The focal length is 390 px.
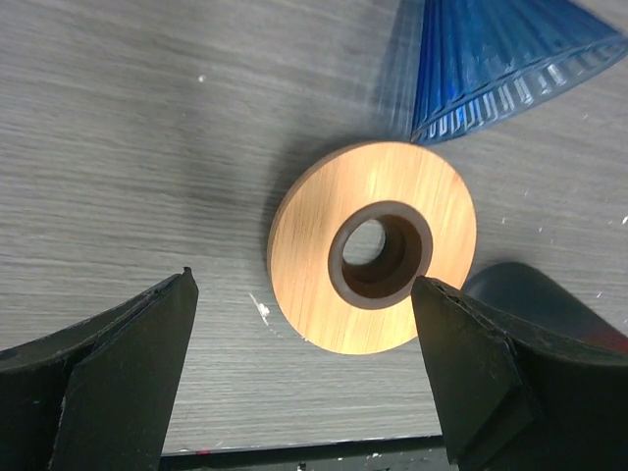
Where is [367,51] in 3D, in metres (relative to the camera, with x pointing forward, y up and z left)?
(0.196, 0.095, -0.027)

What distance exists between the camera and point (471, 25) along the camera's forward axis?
156 mm

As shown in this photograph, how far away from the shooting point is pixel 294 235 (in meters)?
0.19

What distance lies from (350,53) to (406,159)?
6.1cm

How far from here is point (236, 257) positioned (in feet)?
0.68

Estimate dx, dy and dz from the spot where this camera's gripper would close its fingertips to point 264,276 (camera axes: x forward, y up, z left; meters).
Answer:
(0.067, -0.003, 0.025)

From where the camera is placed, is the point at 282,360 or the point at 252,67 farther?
the point at 282,360

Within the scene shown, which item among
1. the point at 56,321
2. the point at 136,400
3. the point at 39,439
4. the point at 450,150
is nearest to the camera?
the point at 39,439

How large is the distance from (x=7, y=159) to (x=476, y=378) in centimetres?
20.0

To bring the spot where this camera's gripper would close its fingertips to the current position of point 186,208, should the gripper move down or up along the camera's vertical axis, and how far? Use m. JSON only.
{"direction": "up", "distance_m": 0.033}

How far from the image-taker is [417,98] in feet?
0.58

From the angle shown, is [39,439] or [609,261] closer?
[39,439]

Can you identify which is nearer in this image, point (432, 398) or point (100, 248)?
point (100, 248)

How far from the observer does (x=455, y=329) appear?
10.5 cm

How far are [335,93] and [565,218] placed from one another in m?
0.19

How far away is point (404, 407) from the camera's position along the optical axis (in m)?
0.28

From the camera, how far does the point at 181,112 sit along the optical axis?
18.0 centimetres

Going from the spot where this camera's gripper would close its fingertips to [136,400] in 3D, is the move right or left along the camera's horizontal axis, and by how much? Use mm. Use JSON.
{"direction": "left", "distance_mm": 41}

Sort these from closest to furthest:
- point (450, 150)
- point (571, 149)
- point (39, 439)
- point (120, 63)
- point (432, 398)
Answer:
1. point (39, 439)
2. point (120, 63)
3. point (450, 150)
4. point (571, 149)
5. point (432, 398)

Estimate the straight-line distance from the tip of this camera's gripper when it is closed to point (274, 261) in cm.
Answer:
4.3

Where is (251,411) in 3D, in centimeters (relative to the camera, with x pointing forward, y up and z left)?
(24.1, -11.0, 4.0)

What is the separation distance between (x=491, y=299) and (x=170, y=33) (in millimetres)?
231

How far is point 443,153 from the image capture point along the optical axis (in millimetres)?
226

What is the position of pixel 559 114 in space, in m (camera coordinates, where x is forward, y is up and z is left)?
(0.242, 0.078, -0.156)

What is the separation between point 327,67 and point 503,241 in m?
0.17

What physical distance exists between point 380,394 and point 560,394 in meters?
0.22

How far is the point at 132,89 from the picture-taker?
0.562 ft
